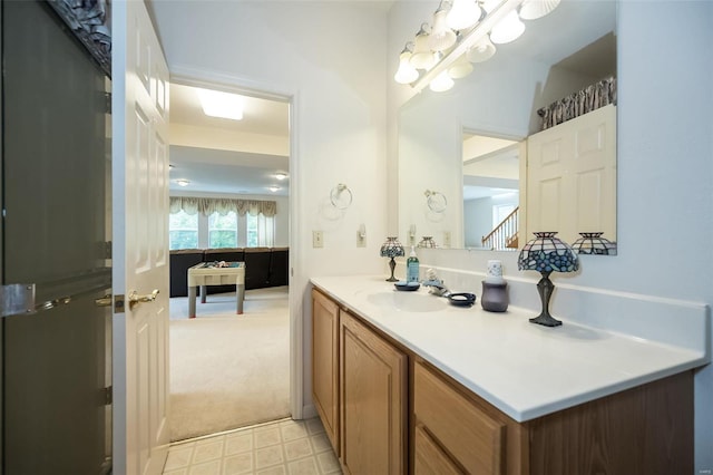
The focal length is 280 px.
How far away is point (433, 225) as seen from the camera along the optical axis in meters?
1.64

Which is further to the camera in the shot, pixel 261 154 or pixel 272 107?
pixel 261 154

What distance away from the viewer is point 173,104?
2818 millimetres

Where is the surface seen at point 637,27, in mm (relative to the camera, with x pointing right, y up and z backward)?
(768, 573, -776)

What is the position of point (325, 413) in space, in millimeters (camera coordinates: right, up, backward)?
(-159, -909, -1473)

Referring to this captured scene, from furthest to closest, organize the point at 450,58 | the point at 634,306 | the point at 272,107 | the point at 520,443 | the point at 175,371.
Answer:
the point at 272,107 > the point at 175,371 > the point at 450,58 > the point at 634,306 > the point at 520,443

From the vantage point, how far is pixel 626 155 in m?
0.79

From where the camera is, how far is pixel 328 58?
73.1 inches

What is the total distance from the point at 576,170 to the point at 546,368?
680 mm

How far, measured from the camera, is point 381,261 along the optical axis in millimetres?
1976

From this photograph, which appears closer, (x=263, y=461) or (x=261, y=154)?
(x=263, y=461)

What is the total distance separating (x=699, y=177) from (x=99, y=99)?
2049 millimetres

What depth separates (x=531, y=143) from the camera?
107 centimetres

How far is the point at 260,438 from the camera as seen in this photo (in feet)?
5.24

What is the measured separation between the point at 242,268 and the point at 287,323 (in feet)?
3.98

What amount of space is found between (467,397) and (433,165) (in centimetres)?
135

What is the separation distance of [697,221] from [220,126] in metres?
3.95

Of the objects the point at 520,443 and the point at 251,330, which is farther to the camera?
the point at 251,330

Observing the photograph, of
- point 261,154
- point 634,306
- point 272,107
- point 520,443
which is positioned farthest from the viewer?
point 261,154

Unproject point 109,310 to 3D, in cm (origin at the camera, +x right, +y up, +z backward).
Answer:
(-117, -35, -135)

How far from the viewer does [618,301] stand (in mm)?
784

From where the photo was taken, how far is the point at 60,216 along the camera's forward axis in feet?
3.40

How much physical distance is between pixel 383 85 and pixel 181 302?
4662 millimetres
